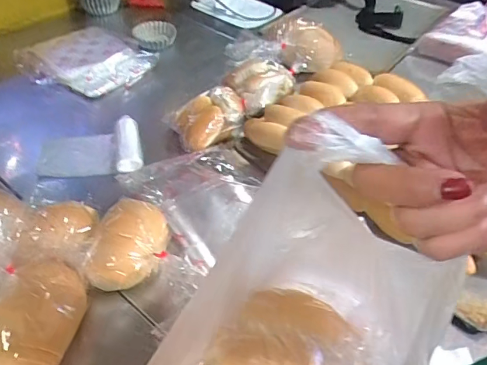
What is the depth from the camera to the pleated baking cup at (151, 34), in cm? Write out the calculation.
Edges: (131, 35), (176, 35)
Physical size parallel to the image plane ~ 10.2 cm
Apparent size = 176 - 131 = 45 px
Focal length ~ 430 px
Depth = focal length * physical size / apparent size = 430 * 10.2 / 45 = 97.5 cm
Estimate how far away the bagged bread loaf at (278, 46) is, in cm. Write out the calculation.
Edges: (225, 48), (341, 48)
Physical size parallel to the image plane ~ 22.7 cm
Apparent size = 341 - 225 = 116 px
Depth = focal length * physical size / apparent size = 430 * 22.7 / 116 = 84.1 cm
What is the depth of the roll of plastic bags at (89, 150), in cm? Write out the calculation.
Edges: (38, 162), (141, 145)
Physical size parallel to the image plane ~ 17.4 cm
Apparent size = sqrt((141 - 38)**2 + (162 - 145)**2) = 104 px
Depth = focal length * physical size / apparent size = 430 * 17.4 / 104 = 71.9 cm
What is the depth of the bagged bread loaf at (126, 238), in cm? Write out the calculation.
Edges: (126, 198), (126, 289)
Physical size parallel to the image plane ~ 11.5 cm
Apparent size = 289 - 198 = 91 px
Depth = focal length * physical size / apparent size = 430 * 11.5 / 91 = 54.3 cm
